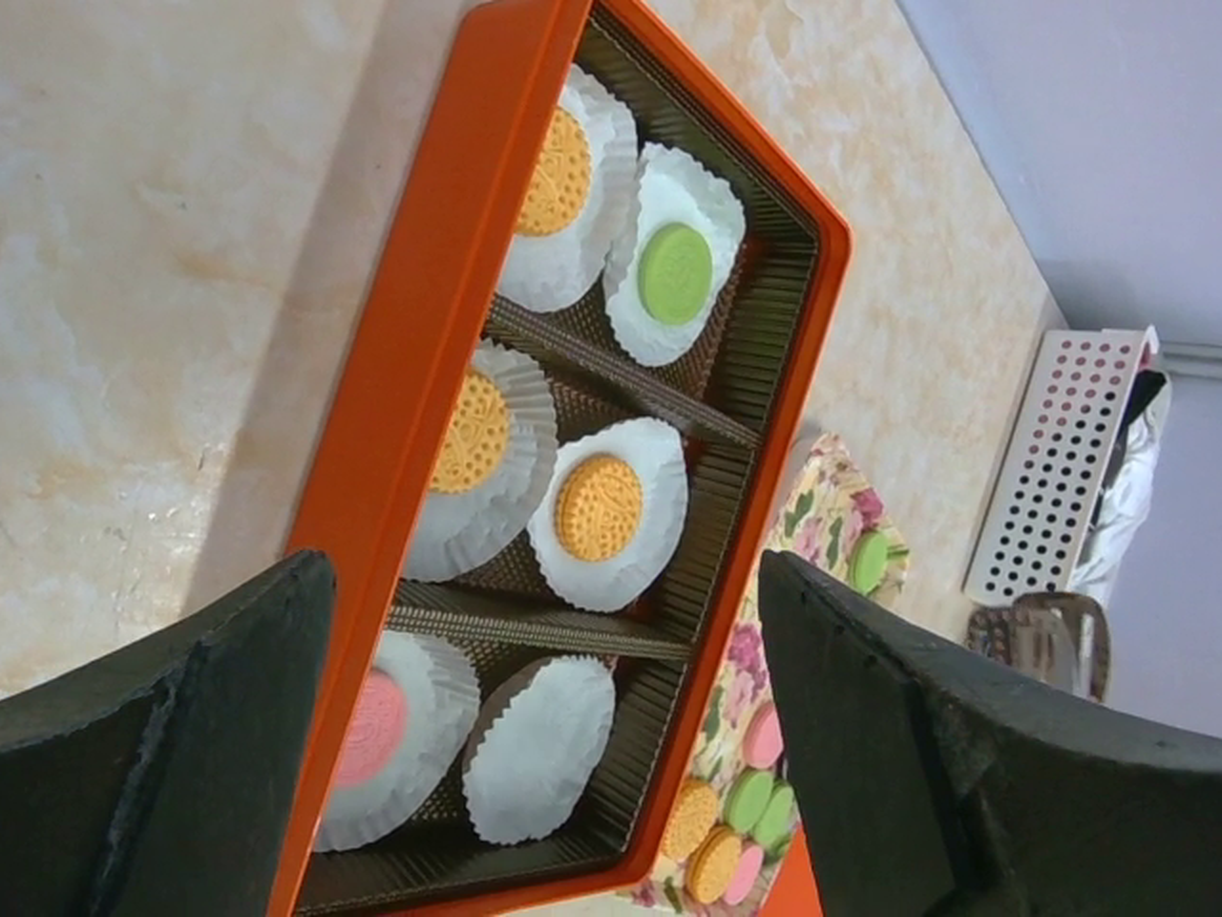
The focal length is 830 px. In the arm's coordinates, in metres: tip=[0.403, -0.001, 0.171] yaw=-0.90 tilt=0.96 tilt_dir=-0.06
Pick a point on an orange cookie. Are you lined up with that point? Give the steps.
Orange cookie: pixel (560, 186)
Going straight down, the gripper lands at: (207, 444)
Offset right in the picture ~ 0.133 m
Offset up in the picture ~ 0.085 m
Picture right, in the arm's axes = (cos(yaw), sin(yaw)) = (cos(-0.90), sin(-0.90)) = (0.622, -0.783)
Picture up, in the arm's axes = (-sin(yaw), cos(yaw)) = (0.783, 0.622)
Move = offset right * picture right + offset up * picture up = 0.133 * (0.622, -0.783) + 0.085 * (0.783, 0.622) = (0.149, -0.051) m
Goal = tip + move = (0.403, -0.001) + (0.149, -0.051) = (0.552, -0.052) m
Length of the move = sqrt(0.149**2 + (-0.051)**2) = 0.157 m
Lined up (within 0.02 m)? 0.157 >= 0.02, so no
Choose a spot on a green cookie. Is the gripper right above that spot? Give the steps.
Green cookie: pixel (678, 266)
Going straight down, the gripper lands at: (207, 444)
Offset right in the picture ~ 0.213 m
Offset up in the picture ~ 0.057 m
Picture right, in the arm's axes = (cos(yaw), sin(yaw)) = (cos(-0.90), sin(-0.90)) = (0.622, -0.783)
Picture up, in the arm's axes = (-sin(yaw), cos(yaw)) = (0.783, 0.622)
Move = offset right * picture right + offset up * picture up = 0.213 * (0.622, -0.783) + 0.057 * (0.783, 0.622) = (0.177, -0.131) m
Goal = tip + move = (0.403, -0.001) + (0.177, -0.131) = (0.580, -0.132) m
Length of the move = sqrt(0.177**2 + (-0.131)**2) = 0.220 m
Lined up (within 0.02 m)? 0.220 >= 0.02, so no
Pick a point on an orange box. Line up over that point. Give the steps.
Orange box: pixel (739, 371)
Going straight down, the gripper lands at: (207, 444)
Offset right in the picture ~ 0.253 m
Offset up in the picture ~ 0.007 m
Picture right, in the arm's axes = (cos(yaw), sin(yaw)) = (cos(-0.90), sin(-0.90)) = (0.622, -0.783)
Picture up, in the arm's axes = (-sin(yaw), cos(yaw)) = (0.783, 0.622)
Move = offset right * picture right + offset up * picture up = 0.253 * (0.622, -0.783) + 0.007 * (0.783, 0.622) = (0.163, -0.194) m
Goal = tip + move = (0.403, -0.001) + (0.163, -0.194) = (0.566, -0.195) m
Length of the move = sqrt(0.163**2 + (-0.194)**2) = 0.253 m
Lined up before moving (within 0.02 m)? 0.253 >= 0.02, so no
